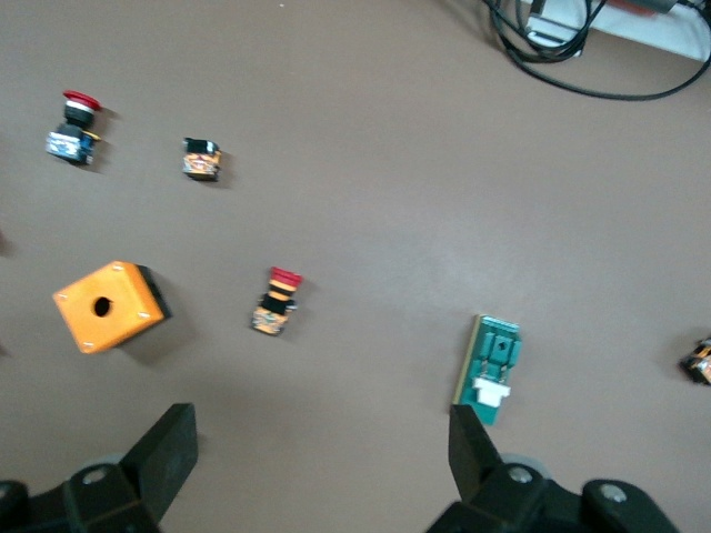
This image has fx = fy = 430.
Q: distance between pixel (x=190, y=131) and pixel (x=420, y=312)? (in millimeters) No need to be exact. 359
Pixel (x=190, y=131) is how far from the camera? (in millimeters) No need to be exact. 528
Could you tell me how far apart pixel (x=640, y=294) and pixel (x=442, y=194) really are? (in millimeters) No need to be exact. 273
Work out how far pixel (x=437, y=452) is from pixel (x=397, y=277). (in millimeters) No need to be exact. 213
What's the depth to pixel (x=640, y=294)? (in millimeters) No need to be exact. 527
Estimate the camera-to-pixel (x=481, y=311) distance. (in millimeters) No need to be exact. 521
